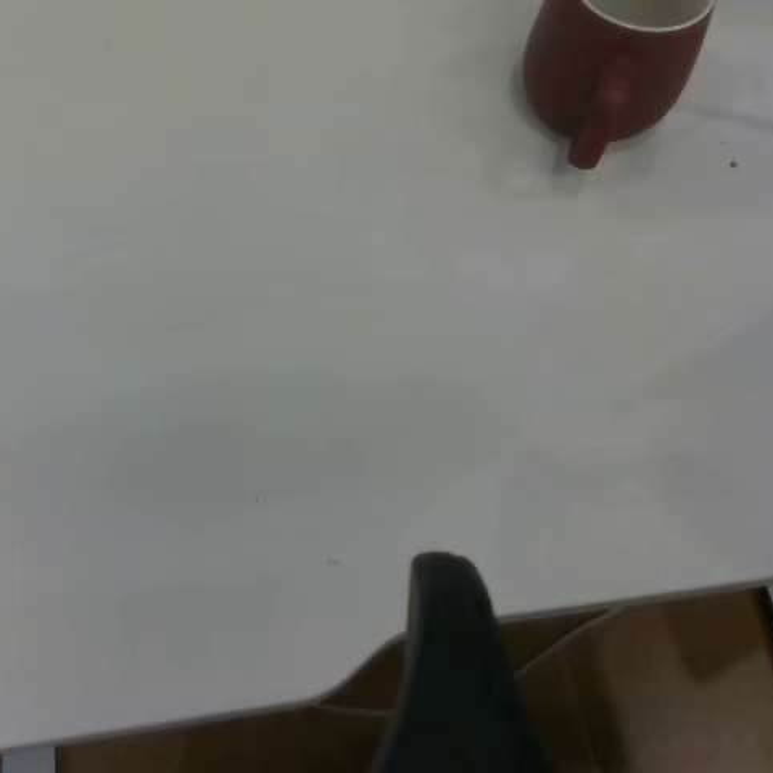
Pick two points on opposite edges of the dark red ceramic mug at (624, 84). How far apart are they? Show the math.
True size ≈ 8.8 cm
Opposite edges: (524, 84), (685, 84)
Size in pixels = 685 - 524 = 161 px
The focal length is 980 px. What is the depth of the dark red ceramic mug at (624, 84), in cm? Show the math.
Depth = focal length * true size / size in pixels = 980 * 8.8 / 161 = 53.6 cm
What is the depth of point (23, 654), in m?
0.45
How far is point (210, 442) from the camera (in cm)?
49.3
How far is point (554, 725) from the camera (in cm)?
127.6
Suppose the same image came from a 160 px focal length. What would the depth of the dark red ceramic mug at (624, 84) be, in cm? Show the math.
Depth = focal length * true size / size in pixels = 160 * 8.8 / 161 = 8.7 cm
